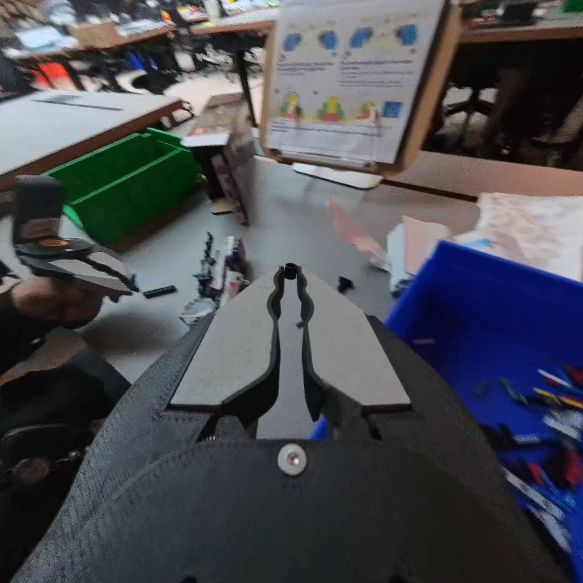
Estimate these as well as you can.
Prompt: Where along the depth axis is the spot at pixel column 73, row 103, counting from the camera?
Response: About 1112 mm

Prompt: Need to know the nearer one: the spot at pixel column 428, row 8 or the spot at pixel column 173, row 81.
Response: The spot at pixel column 428, row 8

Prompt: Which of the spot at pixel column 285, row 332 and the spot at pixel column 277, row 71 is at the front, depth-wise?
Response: The spot at pixel column 285, row 332

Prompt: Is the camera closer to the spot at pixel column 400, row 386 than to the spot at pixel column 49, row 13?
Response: Yes

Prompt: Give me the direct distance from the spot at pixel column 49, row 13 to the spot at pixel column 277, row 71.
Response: About 6331 mm

